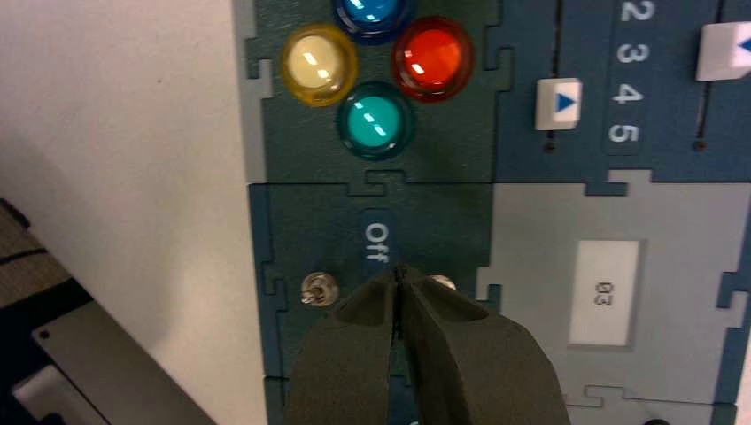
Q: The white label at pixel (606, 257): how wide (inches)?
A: Around 1.0 inches across.
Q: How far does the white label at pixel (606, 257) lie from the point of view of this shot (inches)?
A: 6.5 inches.
